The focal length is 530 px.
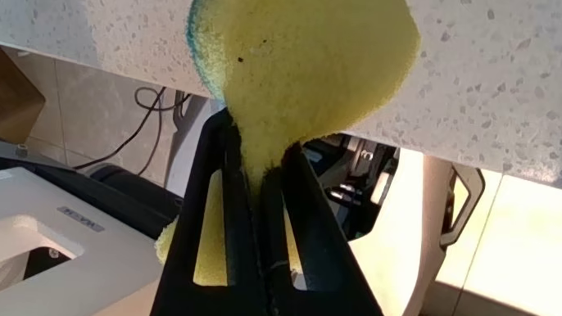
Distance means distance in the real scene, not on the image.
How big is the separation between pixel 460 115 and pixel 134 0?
167mm

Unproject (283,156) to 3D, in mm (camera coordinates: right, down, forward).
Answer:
(0, 0, 128)

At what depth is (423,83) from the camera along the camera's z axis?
9.08 inches

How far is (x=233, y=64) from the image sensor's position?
0.405ft

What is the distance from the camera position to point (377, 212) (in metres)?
1.02

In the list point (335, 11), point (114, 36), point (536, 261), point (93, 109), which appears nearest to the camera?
point (335, 11)

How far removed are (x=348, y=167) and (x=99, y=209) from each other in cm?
69.3

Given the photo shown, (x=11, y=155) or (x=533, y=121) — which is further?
(x=11, y=155)

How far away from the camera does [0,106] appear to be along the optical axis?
147.3 centimetres

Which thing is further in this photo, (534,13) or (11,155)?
(11,155)

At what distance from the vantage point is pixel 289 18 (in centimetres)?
12.9

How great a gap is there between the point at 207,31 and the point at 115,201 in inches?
12.96

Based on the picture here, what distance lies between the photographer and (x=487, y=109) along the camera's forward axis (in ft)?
0.74

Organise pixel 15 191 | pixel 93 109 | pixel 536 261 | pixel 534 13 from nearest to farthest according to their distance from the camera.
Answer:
pixel 534 13 < pixel 15 191 < pixel 536 261 < pixel 93 109

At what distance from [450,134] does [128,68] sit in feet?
0.56

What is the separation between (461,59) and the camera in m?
0.22

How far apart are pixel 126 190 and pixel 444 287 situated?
96.4cm

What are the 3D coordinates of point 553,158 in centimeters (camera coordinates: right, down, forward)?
(10.5, 0.0, 22.4)

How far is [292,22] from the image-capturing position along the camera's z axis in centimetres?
12.9

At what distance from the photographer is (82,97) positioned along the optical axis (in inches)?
59.97

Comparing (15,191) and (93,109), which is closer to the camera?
(15,191)

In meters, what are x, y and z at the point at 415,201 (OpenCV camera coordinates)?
(0.227, 0.075, 0.957)

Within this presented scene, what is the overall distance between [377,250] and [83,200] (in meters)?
0.70
